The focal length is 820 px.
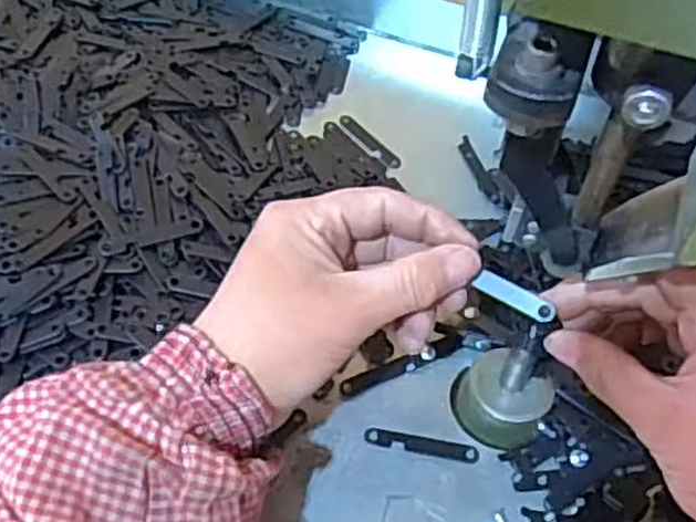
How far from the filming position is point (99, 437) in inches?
11.15

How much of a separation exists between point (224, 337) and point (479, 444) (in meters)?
0.144

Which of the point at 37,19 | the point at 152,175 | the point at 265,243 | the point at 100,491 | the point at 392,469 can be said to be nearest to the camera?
the point at 100,491

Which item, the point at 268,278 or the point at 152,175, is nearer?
the point at 268,278

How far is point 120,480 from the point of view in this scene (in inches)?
11.12

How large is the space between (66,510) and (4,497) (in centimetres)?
2.4

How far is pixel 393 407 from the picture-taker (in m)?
0.394

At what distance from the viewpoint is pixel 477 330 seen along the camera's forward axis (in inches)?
16.10

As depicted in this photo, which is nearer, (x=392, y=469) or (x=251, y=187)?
(x=392, y=469)

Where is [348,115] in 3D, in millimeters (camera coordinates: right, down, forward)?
(0, -92, 520)

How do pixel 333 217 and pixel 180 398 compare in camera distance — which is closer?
pixel 180 398

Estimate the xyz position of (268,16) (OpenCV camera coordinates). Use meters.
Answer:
(-0.055, -0.168, 0.564)

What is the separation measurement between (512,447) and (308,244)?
0.145m

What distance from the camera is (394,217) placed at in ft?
1.110

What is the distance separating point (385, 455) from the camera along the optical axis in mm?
379

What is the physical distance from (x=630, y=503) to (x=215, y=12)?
0.398m

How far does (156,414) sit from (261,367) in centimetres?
4.2

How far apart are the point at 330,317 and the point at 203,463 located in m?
0.071

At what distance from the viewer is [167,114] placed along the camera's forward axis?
1.580 feet

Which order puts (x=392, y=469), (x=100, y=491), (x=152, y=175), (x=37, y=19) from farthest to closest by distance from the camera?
(x=37, y=19) → (x=152, y=175) → (x=392, y=469) → (x=100, y=491)

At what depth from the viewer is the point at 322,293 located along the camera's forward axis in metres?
0.312

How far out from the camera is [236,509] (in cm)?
29.1

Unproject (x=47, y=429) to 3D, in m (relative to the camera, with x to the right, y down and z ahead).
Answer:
(-0.105, 0.059, 0.285)
